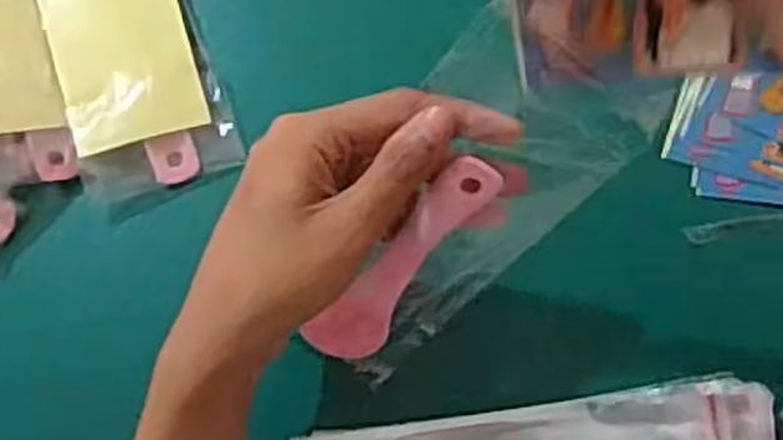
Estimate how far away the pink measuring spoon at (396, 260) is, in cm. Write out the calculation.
Opposite edges: (493, 166), (325, 355)
True size across the view ≈ 9.7 cm
Size in the image = √((493 − 325)² + (355 − 166)²) = 253 px
Focal length ≈ 950 px
Distance = focal length × true size / size in the image = 950 × 9.7 / 253 = 36.4 cm
